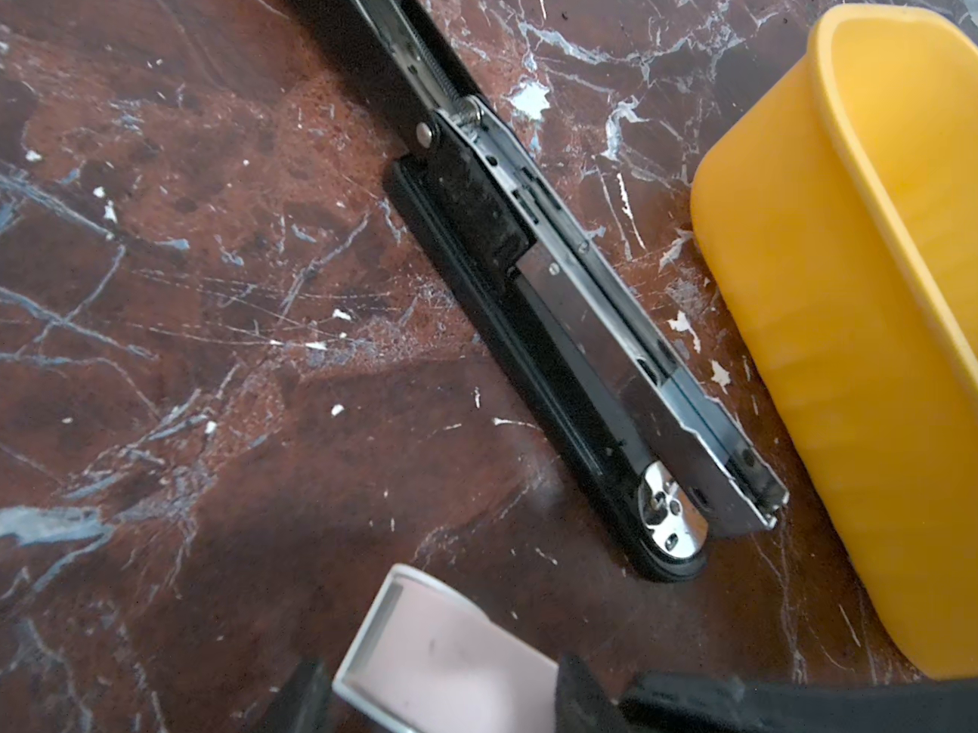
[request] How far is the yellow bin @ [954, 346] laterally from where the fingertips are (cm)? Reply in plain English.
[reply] The arm's lateral step to align the jaws with the yellow bin @ [954, 346] is 14 centimeters to the right.
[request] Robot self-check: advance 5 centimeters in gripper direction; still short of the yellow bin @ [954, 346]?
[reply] Yes
